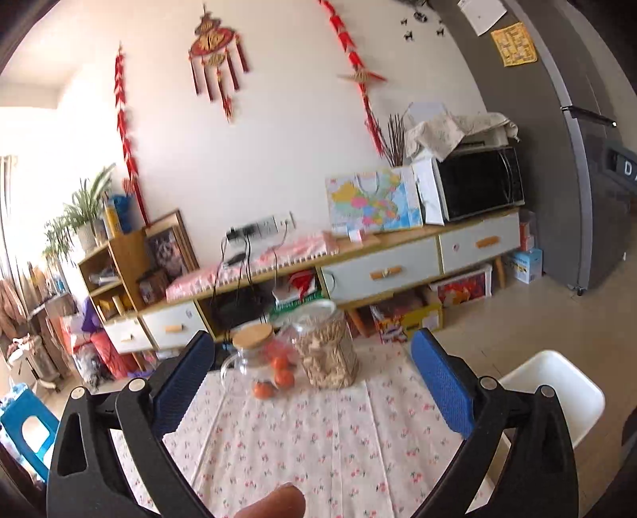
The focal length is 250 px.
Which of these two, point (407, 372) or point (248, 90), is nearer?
point (407, 372)

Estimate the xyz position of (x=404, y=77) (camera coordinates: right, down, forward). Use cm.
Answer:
(46.9, -95.6, 93.1)

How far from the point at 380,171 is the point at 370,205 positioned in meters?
0.169

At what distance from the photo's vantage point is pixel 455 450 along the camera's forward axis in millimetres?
213

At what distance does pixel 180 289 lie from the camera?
102.1 cm

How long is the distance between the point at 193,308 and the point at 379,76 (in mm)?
1407

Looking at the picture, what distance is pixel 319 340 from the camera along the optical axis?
1.282 ft

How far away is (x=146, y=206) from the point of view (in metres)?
1.146

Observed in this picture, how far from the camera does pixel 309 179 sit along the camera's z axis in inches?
43.55

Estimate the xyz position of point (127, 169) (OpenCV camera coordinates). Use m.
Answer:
(-1.094, -0.557, 1.060)

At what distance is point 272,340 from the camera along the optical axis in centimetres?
44.3

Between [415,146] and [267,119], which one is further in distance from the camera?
[267,119]

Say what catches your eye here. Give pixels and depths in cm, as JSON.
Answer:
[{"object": "floral tabletop", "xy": [319, 442], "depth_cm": 30.3}]

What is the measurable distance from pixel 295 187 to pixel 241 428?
1.007 metres

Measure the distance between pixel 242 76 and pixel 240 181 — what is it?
584 millimetres

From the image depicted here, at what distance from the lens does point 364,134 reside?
102.4 cm

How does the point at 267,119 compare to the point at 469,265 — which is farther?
the point at 267,119

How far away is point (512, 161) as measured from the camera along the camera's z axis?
710mm
